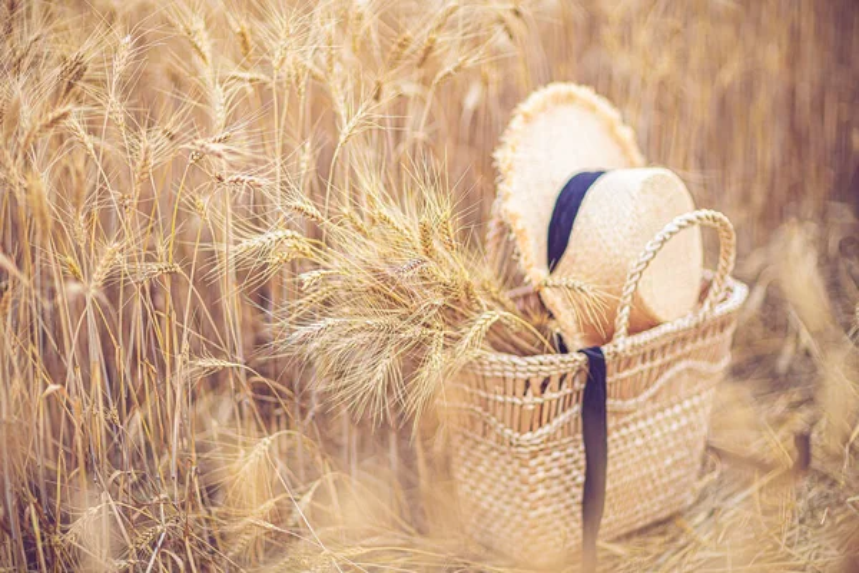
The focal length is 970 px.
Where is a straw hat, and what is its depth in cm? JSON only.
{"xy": [593, 215], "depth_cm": 106.6}
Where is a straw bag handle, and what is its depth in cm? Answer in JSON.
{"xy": [660, 242], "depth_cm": 96.6}
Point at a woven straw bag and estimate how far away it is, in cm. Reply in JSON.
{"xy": [549, 423], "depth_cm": 96.8}
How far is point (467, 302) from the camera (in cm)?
94.1
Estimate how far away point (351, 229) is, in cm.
91.1
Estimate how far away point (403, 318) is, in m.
0.92
